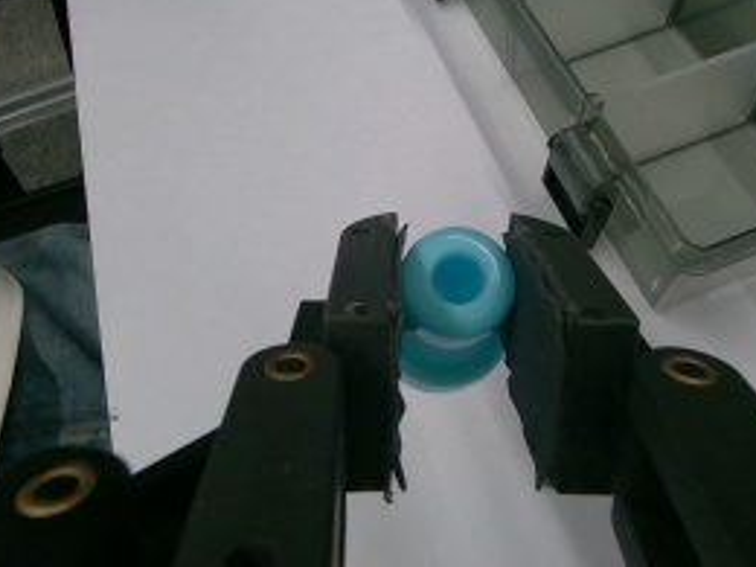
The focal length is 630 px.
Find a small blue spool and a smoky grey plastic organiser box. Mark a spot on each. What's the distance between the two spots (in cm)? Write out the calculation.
Small blue spool: at (455, 266), depth ~ 9.9 cm
Smoky grey plastic organiser box: at (742, 15), depth ~ 19.3 cm
Difference in the image plane ~ 12.1 cm
Depth difference = 19.3 - 9.9 = 9.4 cm
Straight-line distance = sqrt(difference in the image plane**2 + depth difference**2) = sqrt(12.1**2 + 9.4**2) = 15.3 cm
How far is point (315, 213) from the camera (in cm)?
21.3
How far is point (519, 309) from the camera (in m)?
0.093
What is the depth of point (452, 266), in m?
0.099
